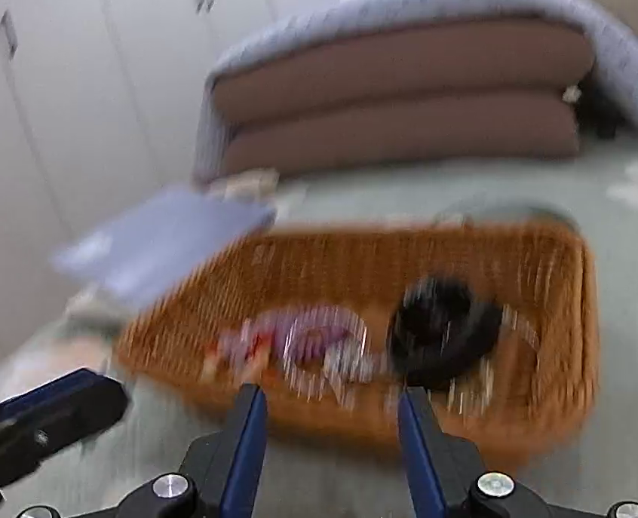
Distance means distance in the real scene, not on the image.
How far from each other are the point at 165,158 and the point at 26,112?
545mm

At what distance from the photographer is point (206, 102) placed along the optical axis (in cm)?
81.3

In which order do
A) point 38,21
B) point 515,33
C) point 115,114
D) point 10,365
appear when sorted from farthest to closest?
point 115,114, point 38,21, point 515,33, point 10,365

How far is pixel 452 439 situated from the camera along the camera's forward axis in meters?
0.092

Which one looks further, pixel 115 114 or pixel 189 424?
pixel 115 114

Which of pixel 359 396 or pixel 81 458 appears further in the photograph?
pixel 81 458

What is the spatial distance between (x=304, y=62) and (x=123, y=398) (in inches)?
25.69

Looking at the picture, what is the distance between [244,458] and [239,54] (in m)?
0.770

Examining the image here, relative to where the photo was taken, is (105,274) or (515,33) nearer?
(105,274)

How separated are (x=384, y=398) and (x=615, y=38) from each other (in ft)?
2.005

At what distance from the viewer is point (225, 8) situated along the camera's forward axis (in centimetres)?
173.3

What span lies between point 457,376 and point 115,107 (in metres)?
1.431

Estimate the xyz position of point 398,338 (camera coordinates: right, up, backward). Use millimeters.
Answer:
(46, -46, -265)

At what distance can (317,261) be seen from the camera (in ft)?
1.258

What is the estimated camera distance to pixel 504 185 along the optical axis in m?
0.545

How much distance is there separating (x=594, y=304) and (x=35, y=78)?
1399 millimetres

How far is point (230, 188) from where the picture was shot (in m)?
0.691

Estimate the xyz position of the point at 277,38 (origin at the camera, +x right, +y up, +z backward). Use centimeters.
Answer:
(-7.1, 36.5, -70.3)

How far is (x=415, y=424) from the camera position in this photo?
0.099 meters

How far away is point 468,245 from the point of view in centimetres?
31.7

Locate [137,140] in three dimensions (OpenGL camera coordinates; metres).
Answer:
(-0.597, 0.393, -1.412)

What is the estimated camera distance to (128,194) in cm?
139.1

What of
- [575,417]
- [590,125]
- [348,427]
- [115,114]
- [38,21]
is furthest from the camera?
[115,114]
